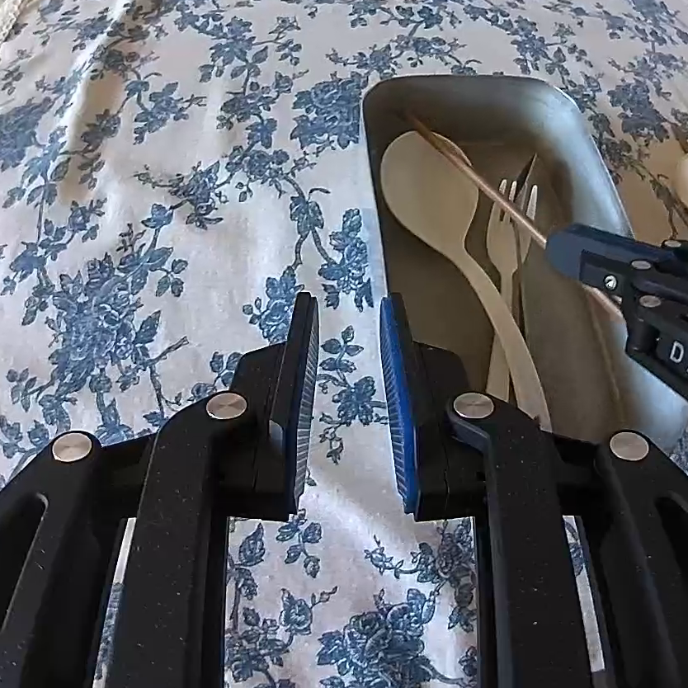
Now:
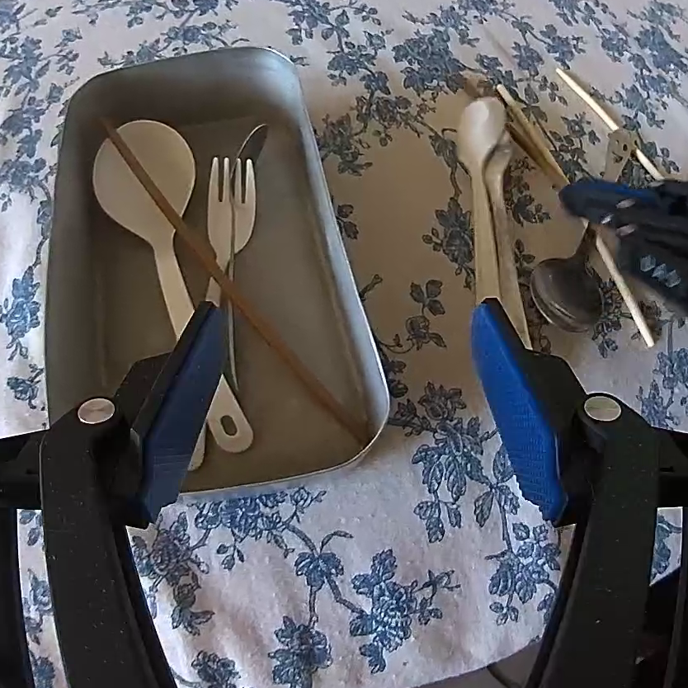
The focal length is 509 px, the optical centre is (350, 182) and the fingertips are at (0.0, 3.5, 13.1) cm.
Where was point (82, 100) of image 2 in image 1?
[373, 99]
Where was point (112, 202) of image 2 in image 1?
[402, 210]
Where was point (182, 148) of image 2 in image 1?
[467, 165]
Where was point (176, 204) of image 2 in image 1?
[464, 221]
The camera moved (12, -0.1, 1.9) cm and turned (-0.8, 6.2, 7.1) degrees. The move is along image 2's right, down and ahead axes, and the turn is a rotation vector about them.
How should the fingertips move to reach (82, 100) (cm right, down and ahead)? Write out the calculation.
Same point in image 1: (373, 99)
Lens distortion: too large to triangulate
Depth ≈ 23.9 cm
Right of the camera ≈ -14.1 cm
Down from the camera ≈ -4.3 cm
From the fingertips = (right, down, depth) − fingertips = (-14.1, -4.3, 23.9) − (0.0, 3.5, 13.1) = (-14.1, -7.8, 10.8) cm
Between the fingers? no
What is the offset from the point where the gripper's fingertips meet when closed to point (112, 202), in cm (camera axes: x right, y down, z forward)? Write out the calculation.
Same point in image 1: (402, 210)
Lens distortion: too large to triangulate
Depth ≈ 24.0 cm
Right of the camera ≈ -12.2 cm
Down from the camera ≈ 1.0 cm
From the fingertips = (right, down, depth) − fingertips = (-12.2, 1.0, 24.0) − (0.0, 3.5, 13.1) = (-12.2, -2.5, 10.9) cm
Between the fingers? no
